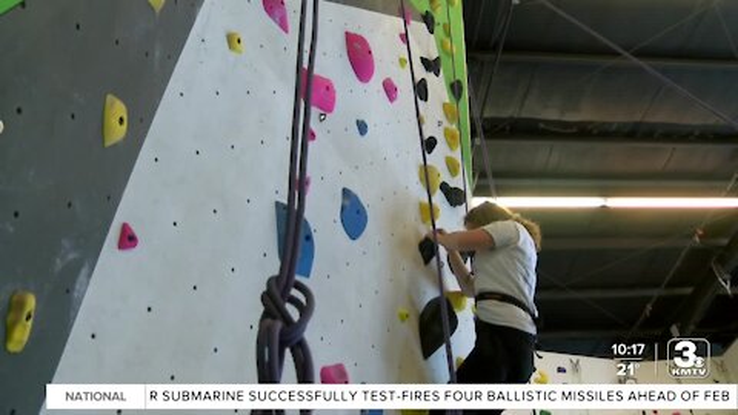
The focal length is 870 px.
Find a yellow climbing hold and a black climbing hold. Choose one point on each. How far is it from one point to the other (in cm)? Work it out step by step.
Yellow climbing hold: at (19, 320), depth: about 300.0 cm
Black climbing hold: at (434, 325), depth: about 480.9 cm
Difference across the image: about 158.5 cm
Depth difference = 480.9 - 300.0 = 180.9 cm
Distance = sqrt(difference across the image^2 + depth difference^2) = sqrt(158.5^2 + 180.9^2) = 240.5 cm
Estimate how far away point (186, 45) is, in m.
3.764
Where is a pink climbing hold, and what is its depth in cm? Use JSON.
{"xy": [360, 56], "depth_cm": 492.5}
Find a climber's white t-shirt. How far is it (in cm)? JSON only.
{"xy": [506, 275], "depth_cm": 493.7}
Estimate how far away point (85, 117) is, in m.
3.262
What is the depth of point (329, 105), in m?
4.492
